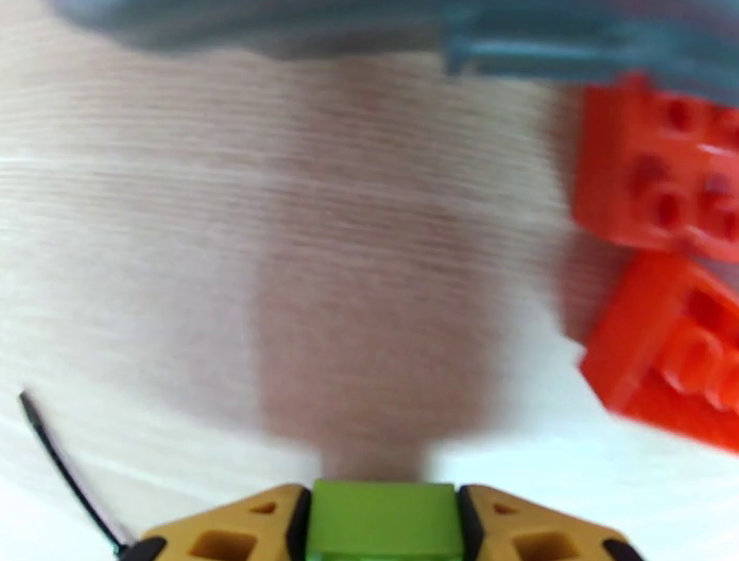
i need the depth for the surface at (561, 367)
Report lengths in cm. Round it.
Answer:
About 9 centimetres from the camera.
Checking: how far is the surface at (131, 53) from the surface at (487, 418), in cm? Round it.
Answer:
Approximately 12 centimetres.
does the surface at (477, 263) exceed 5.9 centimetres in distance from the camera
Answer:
yes
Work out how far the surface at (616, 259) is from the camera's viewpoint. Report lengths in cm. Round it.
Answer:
Approximately 9 centimetres.
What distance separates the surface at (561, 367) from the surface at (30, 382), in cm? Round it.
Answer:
Around 15 centimetres.
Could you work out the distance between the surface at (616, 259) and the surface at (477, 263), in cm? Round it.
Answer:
It comes to 3 centimetres.
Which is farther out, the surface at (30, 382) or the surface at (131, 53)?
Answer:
It's the surface at (30, 382).
